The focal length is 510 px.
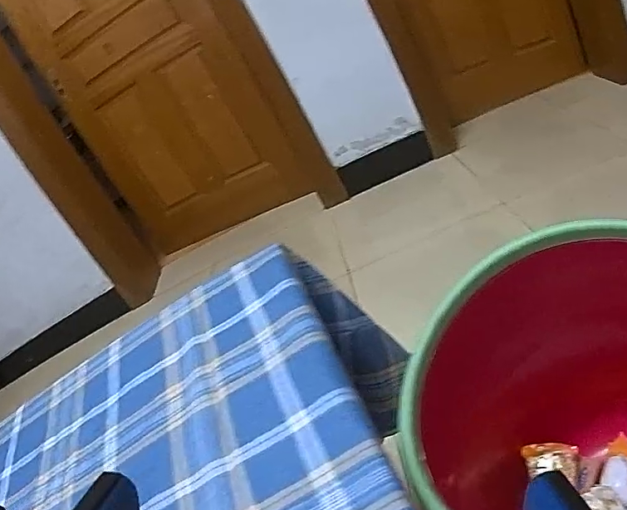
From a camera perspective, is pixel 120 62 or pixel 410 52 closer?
pixel 410 52

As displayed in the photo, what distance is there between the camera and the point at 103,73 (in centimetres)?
186.3

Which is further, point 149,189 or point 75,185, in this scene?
point 149,189

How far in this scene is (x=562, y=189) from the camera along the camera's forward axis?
1338 mm

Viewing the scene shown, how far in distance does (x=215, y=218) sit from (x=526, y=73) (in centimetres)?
147.5

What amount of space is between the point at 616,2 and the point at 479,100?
0.735 metres

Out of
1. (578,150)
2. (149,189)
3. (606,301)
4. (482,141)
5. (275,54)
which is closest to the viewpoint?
(606,301)

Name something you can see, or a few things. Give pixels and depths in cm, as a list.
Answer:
- bucket (592, 256): 32.5 cm

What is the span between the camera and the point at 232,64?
1810mm

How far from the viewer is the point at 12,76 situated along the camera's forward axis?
1647 mm

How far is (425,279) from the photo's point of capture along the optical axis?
1300mm

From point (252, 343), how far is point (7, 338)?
2168mm

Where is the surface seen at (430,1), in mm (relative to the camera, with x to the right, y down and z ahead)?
(437, -1002, 1776)

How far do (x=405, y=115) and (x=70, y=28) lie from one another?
4.483ft

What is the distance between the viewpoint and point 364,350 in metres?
0.567

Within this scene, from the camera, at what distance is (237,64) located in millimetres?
1804

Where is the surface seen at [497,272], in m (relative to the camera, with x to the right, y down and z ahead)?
(0.129, 0.010, 0.345)

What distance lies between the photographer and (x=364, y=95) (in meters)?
1.726
